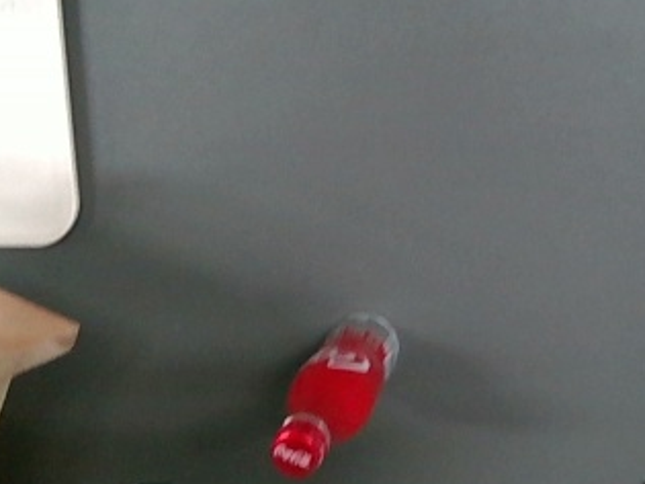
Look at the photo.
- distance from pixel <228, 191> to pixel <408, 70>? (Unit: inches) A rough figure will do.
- 6in
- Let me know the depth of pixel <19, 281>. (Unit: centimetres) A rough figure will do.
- 67cm
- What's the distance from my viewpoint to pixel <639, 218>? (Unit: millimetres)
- 549mm
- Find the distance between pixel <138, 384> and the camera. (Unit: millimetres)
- 659mm
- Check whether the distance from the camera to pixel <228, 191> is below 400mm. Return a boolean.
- false
